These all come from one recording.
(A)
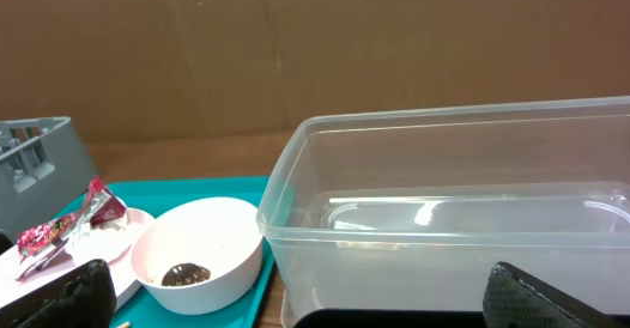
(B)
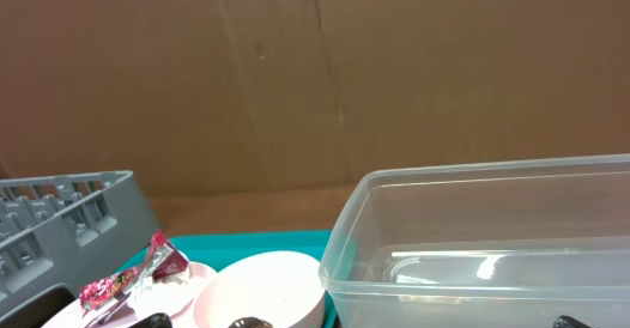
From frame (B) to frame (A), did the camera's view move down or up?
down
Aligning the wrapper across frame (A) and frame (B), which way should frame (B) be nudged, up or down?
up
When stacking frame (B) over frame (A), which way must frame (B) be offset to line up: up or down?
up
